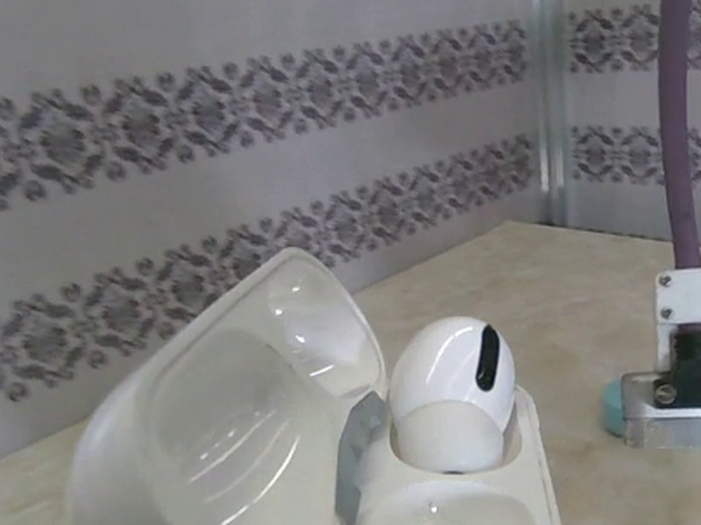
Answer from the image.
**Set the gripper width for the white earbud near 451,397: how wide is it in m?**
0.015 m

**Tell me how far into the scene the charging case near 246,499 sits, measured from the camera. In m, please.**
0.063 m

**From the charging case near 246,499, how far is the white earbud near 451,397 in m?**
0.028 m

